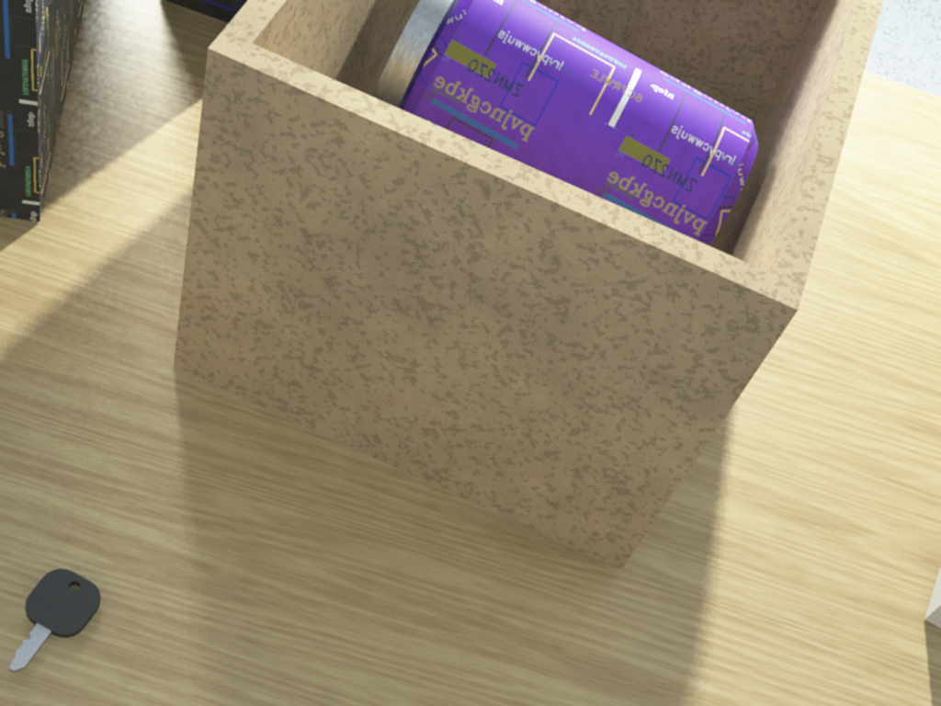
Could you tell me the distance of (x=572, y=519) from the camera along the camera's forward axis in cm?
53.4

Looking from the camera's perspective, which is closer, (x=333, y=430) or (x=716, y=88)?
(x=333, y=430)

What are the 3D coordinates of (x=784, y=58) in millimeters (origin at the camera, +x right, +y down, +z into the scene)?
(160, -150, 691)

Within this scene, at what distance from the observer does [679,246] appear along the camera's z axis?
16.53 inches

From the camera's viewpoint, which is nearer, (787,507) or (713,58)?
(787,507)

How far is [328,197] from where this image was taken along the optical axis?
17.80 inches

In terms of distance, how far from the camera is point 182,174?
61.8 cm

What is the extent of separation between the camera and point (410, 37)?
52.0cm

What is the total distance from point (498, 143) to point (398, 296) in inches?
3.45

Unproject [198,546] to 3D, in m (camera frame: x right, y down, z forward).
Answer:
(-0.102, 0.073, 0.509)

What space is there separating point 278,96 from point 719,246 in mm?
262

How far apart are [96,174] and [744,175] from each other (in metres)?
0.28

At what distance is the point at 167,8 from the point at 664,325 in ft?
1.19

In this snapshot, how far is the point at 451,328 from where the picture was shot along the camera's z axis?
0.48 metres

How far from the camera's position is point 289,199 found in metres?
0.46

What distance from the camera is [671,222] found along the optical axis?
0.53 metres

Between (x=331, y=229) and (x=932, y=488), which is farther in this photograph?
(x=932, y=488)
